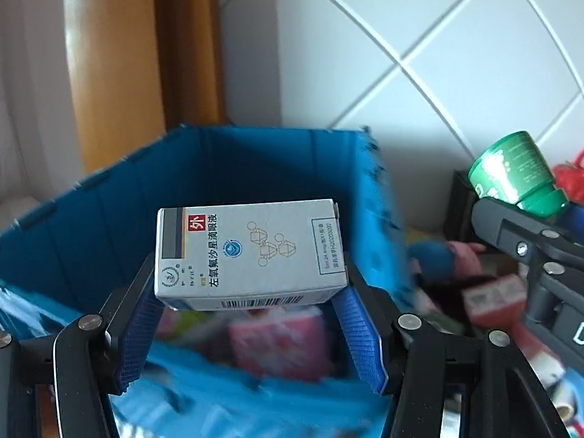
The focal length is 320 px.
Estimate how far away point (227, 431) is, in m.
0.219
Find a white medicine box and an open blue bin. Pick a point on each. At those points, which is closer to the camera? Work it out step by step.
White medicine box: pixel (249, 252), depth ≈ 9.6 cm
Open blue bin: pixel (89, 228), depth ≈ 40.9 cm
Depths: 9.6 < 40.9
Closer to the camera: white medicine box
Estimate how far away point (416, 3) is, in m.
0.616
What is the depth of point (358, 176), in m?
0.535
